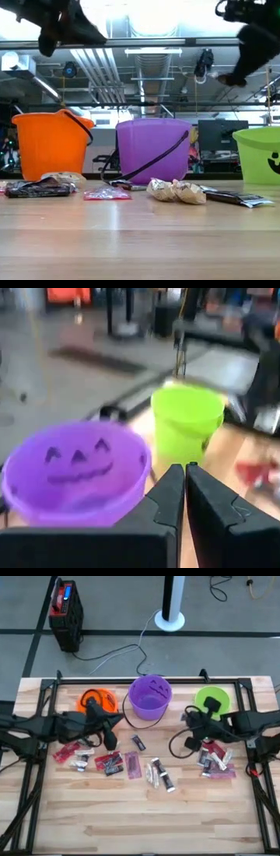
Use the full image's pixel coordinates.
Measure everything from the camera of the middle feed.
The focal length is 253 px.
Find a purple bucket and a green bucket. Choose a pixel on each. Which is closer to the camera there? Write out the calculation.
Purple bucket: at (76, 471), depth ≈ 40.7 cm
Green bucket: at (187, 424), depth ≈ 44.8 cm
Comparison: 40.7 < 44.8
Closer: purple bucket
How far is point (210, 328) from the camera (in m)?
0.94
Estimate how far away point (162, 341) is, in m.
4.50
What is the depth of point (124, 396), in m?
2.61
